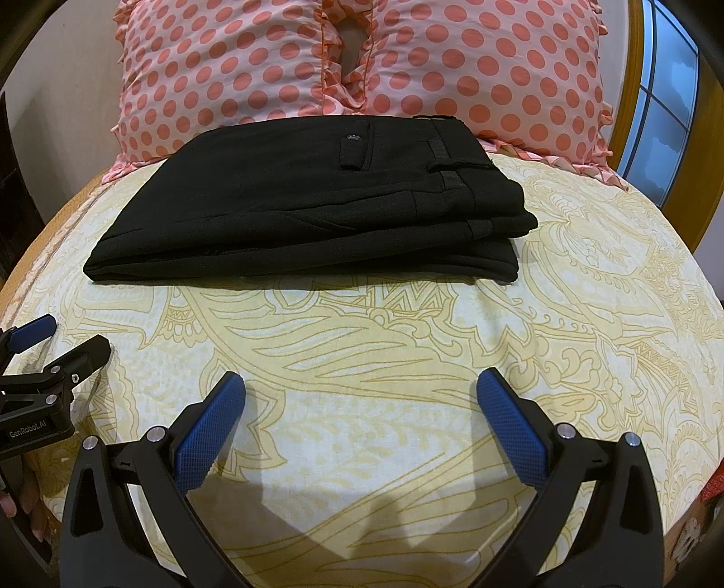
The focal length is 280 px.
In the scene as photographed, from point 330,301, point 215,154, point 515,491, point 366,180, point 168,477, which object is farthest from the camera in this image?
point 215,154

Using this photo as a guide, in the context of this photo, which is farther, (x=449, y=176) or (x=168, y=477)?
(x=449, y=176)

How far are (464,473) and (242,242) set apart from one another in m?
0.15

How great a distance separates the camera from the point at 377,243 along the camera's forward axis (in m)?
0.13

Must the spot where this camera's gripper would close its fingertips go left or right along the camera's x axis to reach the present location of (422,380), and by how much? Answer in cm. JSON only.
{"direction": "right", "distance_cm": 2.5}

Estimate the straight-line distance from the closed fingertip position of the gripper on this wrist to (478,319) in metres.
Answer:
0.06

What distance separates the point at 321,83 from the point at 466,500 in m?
0.45

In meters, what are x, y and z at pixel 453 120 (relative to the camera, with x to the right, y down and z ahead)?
(0.097, -0.184, 0.242)

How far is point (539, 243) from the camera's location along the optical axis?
169mm

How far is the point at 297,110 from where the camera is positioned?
1.031 ft

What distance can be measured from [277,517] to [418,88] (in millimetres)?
413

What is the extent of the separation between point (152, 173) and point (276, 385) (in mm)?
405

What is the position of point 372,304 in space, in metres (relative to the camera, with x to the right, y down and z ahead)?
(0.005, 0.005, 0.139)

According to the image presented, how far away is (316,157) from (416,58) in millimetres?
224

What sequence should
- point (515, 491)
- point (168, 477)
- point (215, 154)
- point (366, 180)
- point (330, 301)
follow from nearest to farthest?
point (168, 477) → point (515, 491) → point (330, 301) → point (366, 180) → point (215, 154)

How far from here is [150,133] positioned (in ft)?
1.00

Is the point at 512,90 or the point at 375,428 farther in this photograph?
the point at 512,90

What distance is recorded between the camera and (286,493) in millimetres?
81

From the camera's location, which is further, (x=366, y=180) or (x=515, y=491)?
(x=366, y=180)

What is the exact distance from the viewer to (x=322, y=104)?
1.018 ft

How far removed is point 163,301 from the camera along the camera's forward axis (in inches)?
5.55

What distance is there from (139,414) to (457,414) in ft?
0.49

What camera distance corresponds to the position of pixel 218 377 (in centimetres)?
11.2

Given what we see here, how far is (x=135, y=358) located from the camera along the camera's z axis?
0.11m

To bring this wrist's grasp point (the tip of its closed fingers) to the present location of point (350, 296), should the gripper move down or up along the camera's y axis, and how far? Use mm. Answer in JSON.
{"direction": "up", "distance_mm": 36}

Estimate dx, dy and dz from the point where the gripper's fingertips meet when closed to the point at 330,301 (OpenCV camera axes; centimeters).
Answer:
(-1.7, -3.3, 1.1)

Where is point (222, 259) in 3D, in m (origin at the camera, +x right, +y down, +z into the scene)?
(-0.076, -0.019, 0.138)
